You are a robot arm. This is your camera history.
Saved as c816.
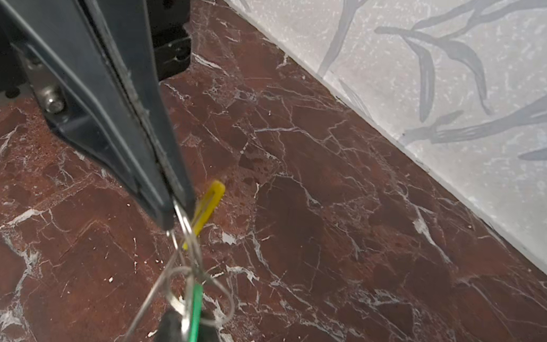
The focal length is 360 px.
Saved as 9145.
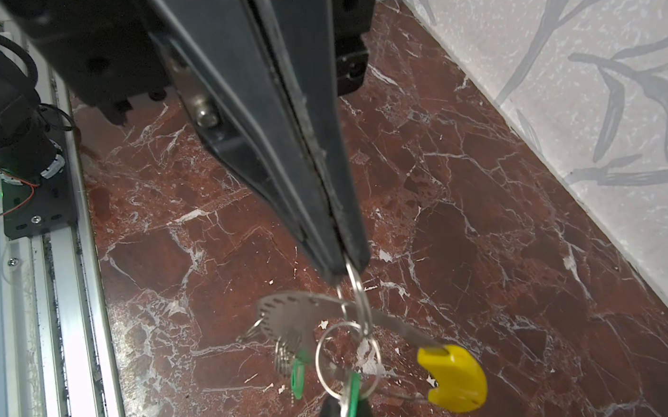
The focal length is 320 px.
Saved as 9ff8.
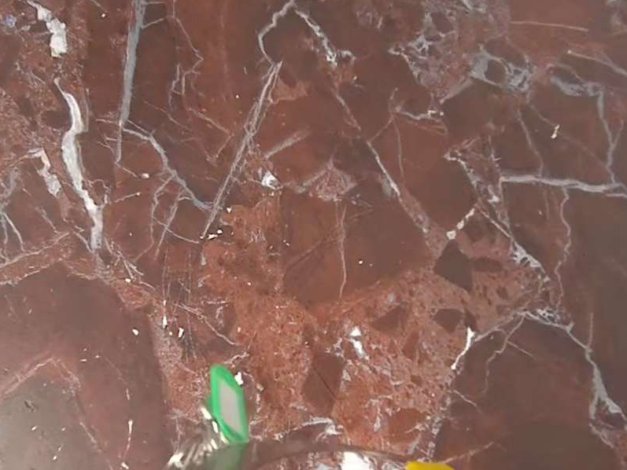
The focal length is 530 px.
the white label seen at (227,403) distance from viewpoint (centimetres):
27.9
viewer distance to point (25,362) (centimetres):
27.8
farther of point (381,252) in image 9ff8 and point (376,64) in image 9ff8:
point (376,64) in image 9ff8
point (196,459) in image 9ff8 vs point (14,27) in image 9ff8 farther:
point (14,27) in image 9ff8
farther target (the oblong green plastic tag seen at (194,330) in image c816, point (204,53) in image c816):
point (204,53) in image c816
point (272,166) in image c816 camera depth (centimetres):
59.5
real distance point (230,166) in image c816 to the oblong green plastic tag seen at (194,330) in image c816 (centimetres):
48.7
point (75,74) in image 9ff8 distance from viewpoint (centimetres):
36.8
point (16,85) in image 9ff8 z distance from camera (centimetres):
35.7
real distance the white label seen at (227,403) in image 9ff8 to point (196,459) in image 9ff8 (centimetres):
3.2
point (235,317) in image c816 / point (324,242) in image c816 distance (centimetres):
16.6
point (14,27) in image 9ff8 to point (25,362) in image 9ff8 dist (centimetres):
23.3
